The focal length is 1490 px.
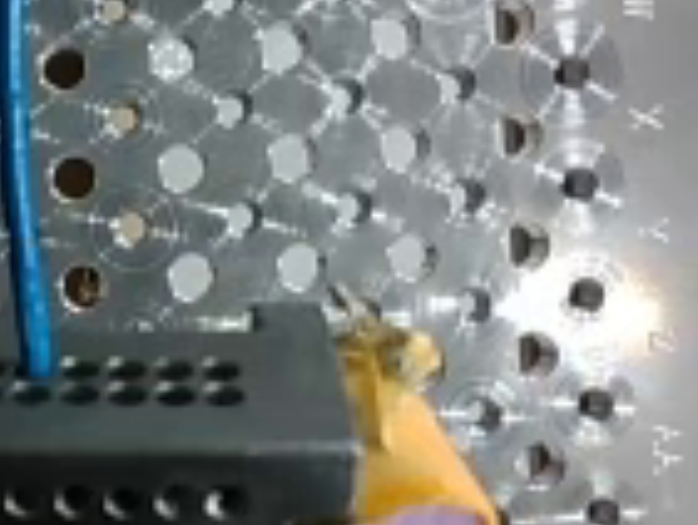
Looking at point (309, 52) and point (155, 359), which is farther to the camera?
point (309, 52)

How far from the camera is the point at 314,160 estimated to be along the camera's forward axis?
284 mm

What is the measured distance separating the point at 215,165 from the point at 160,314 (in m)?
0.03

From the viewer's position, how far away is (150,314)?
0.28m

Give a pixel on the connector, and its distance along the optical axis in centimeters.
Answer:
(56,413), 10.9 centimeters

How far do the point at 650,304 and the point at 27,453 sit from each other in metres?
0.21

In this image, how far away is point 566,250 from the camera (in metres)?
0.29

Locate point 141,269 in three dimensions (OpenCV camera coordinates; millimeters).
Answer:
(-39, 1, 282)

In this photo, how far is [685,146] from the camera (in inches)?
11.66

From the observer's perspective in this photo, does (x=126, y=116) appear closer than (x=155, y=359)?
No

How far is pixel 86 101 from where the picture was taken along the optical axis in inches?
10.92

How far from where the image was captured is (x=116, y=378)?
0.11 m

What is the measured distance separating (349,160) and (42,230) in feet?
0.20

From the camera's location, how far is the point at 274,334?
0.397 ft

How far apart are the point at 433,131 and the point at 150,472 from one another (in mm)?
188

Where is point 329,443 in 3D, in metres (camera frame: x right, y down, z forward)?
(-0.001, 0.013, 0.109)

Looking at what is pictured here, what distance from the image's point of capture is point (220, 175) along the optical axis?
0.28 metres
